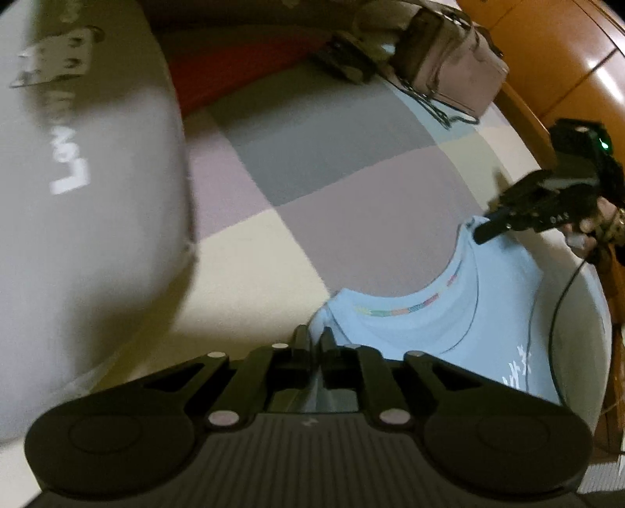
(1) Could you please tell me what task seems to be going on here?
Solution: Folding or straightening a shirt
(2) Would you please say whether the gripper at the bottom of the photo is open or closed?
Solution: The gripper appears to be closed, pinching some fabric.
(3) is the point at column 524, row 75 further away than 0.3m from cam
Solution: yes
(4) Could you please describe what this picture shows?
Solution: A black gripper in the foreground and another black device held by a hand on the right are at a light blue garment on a bed with a checked cover, with a grey pillow on the left and a bag near the top.
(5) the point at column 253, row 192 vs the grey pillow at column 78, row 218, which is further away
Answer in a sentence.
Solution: For the point at column 253, row 192 versus the grey pillow at column 78, row 218, the deeper object is the point at column 253, row 192.
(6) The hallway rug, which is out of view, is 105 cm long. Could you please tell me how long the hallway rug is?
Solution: The hallway rug is 105 cm long.
